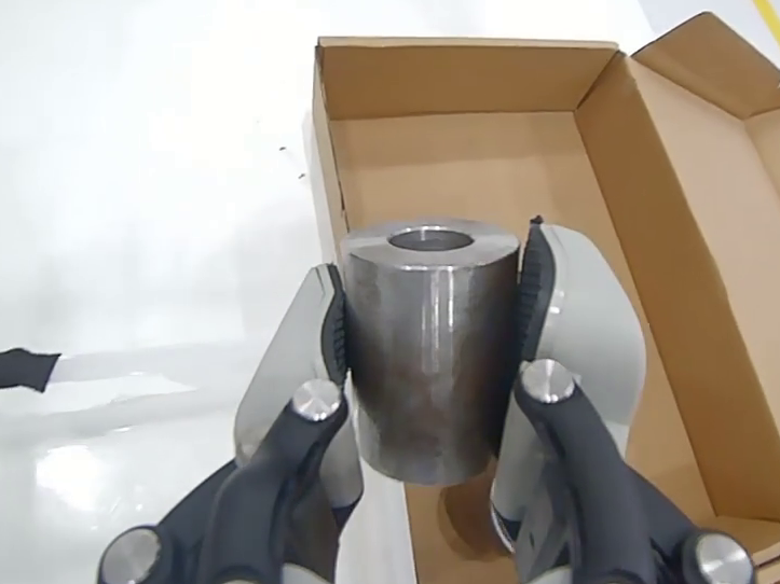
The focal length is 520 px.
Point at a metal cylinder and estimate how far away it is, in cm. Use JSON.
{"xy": [432, 290], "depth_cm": 10.1}
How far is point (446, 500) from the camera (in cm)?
27.8
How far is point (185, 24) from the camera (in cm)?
35.0
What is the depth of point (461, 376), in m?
0.107
